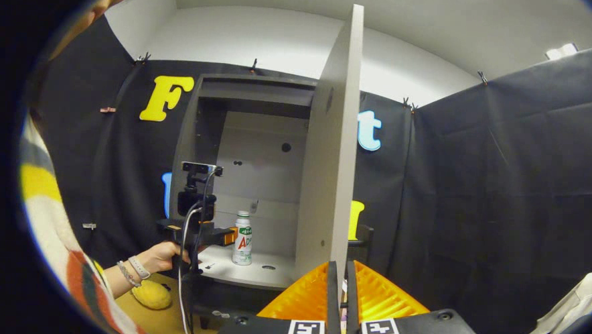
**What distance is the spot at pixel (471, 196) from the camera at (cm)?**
about 74.2cm

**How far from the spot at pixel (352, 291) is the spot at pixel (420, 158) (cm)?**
about 132.7cm

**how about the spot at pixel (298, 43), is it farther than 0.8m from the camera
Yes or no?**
yes

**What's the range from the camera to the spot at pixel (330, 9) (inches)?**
about 57.3in

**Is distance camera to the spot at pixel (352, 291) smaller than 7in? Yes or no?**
yes

